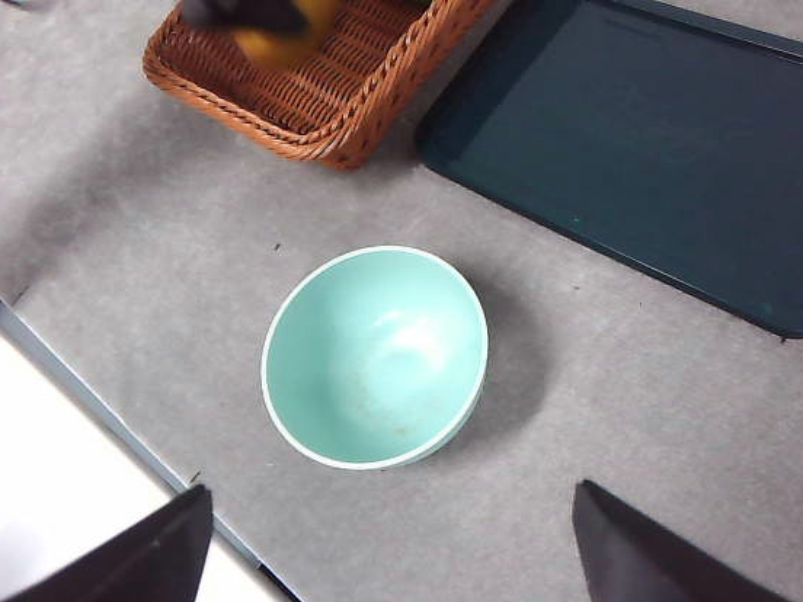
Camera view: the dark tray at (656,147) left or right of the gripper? right
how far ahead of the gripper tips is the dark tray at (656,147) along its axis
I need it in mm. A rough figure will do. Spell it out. two hundred ninety millimetres
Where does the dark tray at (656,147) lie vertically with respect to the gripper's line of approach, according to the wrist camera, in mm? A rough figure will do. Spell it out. up forty-two millimetres
